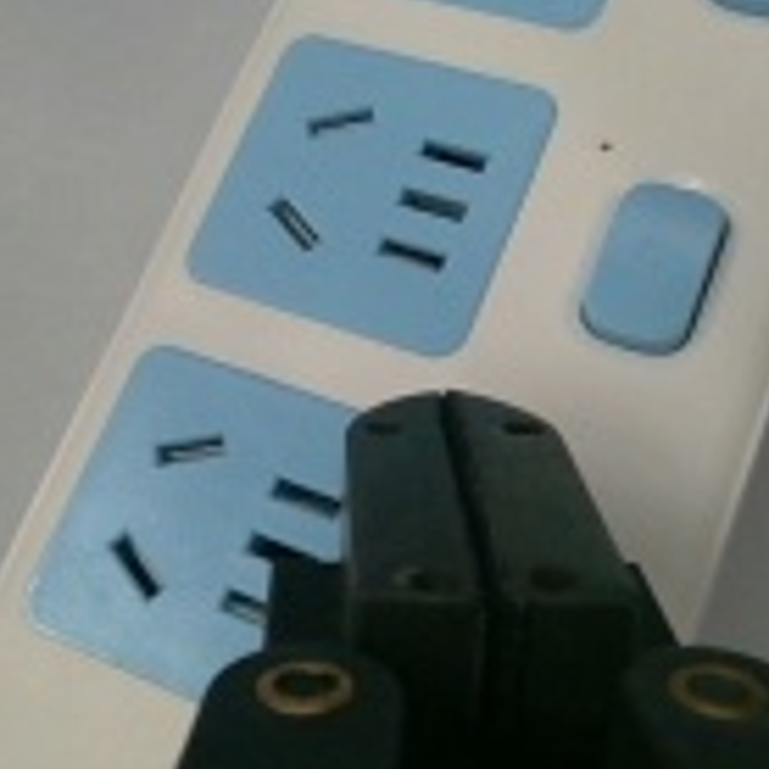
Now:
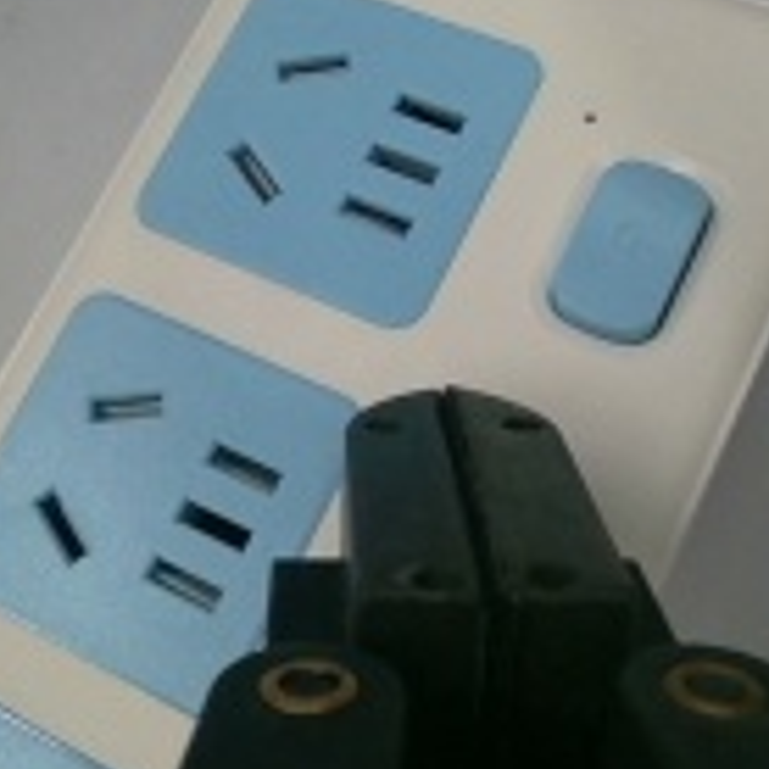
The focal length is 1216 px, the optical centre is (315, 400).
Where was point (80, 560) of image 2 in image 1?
[314, 249]
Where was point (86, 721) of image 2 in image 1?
[336, 378]
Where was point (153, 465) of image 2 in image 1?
[370, 166]
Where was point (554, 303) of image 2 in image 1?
out of view
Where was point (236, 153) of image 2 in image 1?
out of view
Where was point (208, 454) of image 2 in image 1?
[420, 150]
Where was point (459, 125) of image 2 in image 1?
out of view
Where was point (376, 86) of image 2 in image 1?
out of view
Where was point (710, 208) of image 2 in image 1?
out of view
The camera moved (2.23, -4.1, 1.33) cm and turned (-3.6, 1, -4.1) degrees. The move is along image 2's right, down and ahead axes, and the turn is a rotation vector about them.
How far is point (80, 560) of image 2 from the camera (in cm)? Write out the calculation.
In image 1: (314, 249)
Lens distortion: small
With the camera's turn undone = (314, 249) rotated by (3.6, -1, 4.1) degrees = (306, 170)
Parallax in y = 170 − 560 = -390 px
Pixels from centre = 170 − 400 = -230 px
Depth = (focal length × move down − pixels from centre × move ahead) ÷ parallax = (1216 × (-4.1) − (-230) × 1.33) ÷ (-390) = (-4985.6 − (-305.9)) ÷ (-390) = -4679.7 ÷ (-390) = 12.0 cm
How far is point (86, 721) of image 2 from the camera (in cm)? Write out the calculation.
In image 1: (336, 378)
Lens distortion: small
With the camera's turn undone = (336, 378) rotated by (3.6, -1, 4.1) degrees = (319, 302)
Parallax in y = 302 − 721 = -419 px
Pixels from centre = 302 − 400 = -98 px
Depth = (focal length × move down − pixels from centre × move ahead) ÷ parallax = (1216 × (-4.1) − (-98) × 1.33) ÷ (-419) = (-4985.6 − (-130.34)) ÷ (-419) = -4855.26 ÷ (-419) = 11.6 cm
